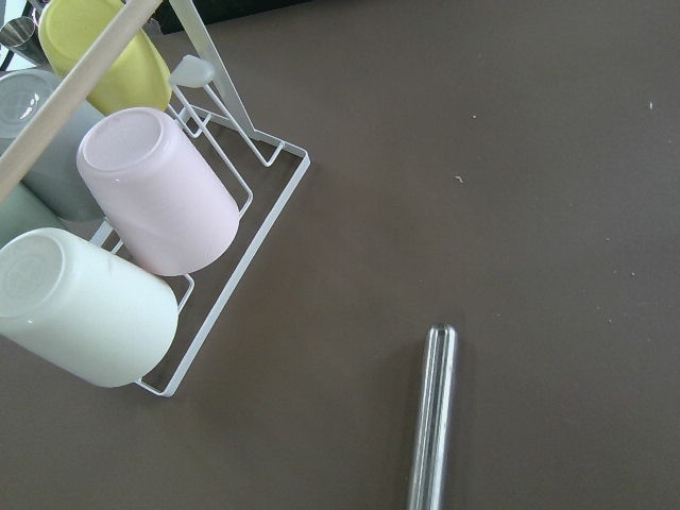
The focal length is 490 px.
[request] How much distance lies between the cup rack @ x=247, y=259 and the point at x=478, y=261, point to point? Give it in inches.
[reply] 7.3 in or so.
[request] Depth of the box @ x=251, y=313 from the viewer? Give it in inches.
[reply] I can't spot any box.
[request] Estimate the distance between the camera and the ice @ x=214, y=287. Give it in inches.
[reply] I can't find the ice in this picture.
